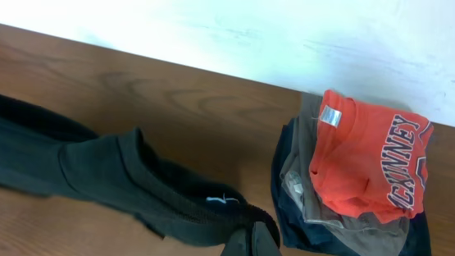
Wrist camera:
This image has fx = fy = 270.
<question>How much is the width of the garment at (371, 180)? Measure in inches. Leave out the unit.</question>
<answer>7.1</answer>
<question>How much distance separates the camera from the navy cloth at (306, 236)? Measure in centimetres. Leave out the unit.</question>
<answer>48.5</answer>
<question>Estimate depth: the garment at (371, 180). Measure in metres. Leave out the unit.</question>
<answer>0.413</answer>
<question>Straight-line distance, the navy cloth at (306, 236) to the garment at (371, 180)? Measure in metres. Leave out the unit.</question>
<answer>0.158</answer>
